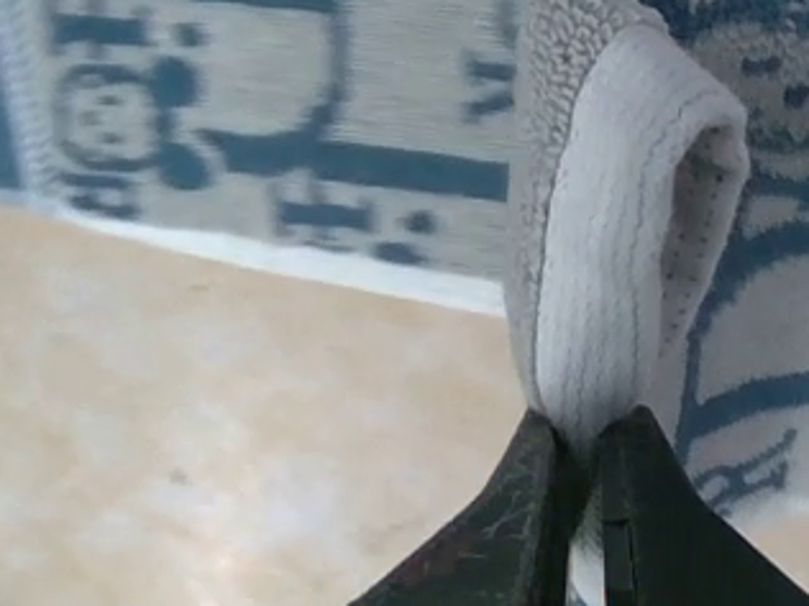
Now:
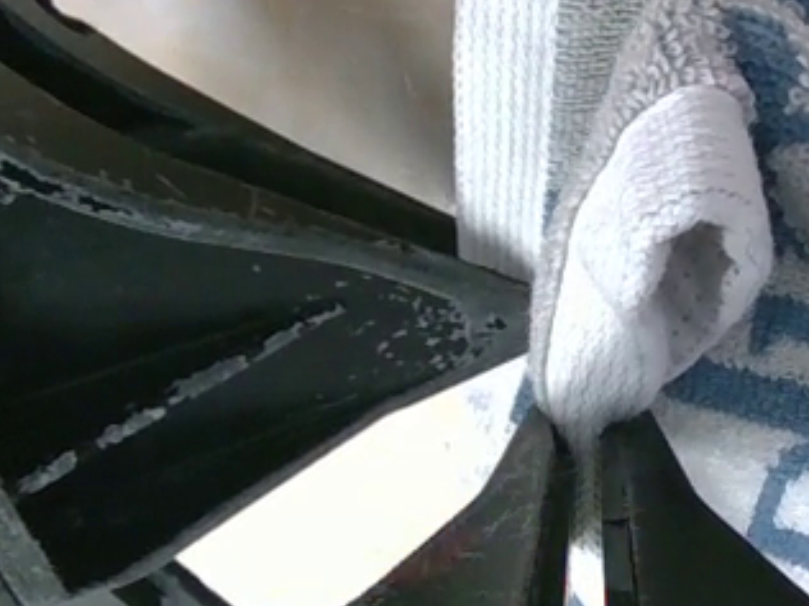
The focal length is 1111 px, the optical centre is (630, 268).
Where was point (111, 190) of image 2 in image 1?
out of view
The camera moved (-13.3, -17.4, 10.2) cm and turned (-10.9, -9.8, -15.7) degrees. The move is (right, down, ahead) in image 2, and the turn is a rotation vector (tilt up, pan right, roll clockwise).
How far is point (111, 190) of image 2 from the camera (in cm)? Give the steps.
In image 1: out of view, so can't triangulate
Depth by eye ≈ 12.0 cm
